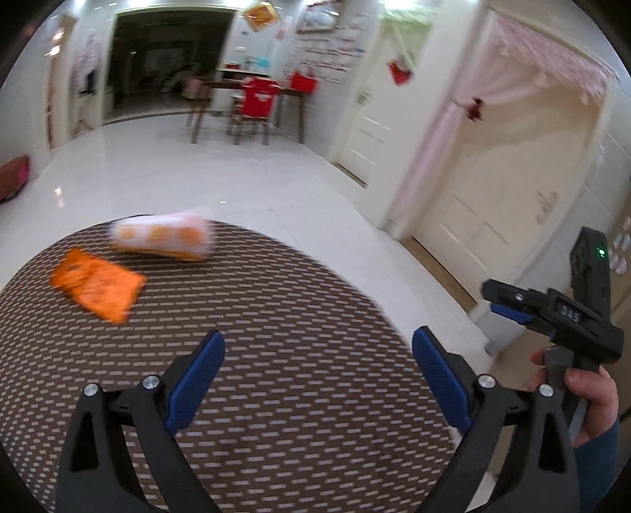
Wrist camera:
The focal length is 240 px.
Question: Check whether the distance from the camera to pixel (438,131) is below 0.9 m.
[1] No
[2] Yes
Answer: [1] No

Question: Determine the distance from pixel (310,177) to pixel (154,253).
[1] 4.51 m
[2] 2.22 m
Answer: [2] 2.22 m

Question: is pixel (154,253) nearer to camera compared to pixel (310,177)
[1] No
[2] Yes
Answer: [2] Yes

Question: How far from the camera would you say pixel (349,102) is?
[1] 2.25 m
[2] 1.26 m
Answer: [1] 2.25 m

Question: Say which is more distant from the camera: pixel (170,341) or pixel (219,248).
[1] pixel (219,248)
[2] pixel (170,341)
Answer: [1] pixel (219,248)

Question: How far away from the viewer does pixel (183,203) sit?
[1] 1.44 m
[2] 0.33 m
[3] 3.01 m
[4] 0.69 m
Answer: [1] 1.44 m

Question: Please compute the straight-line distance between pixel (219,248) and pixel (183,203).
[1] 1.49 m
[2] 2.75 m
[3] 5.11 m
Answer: [1] 1.49 m

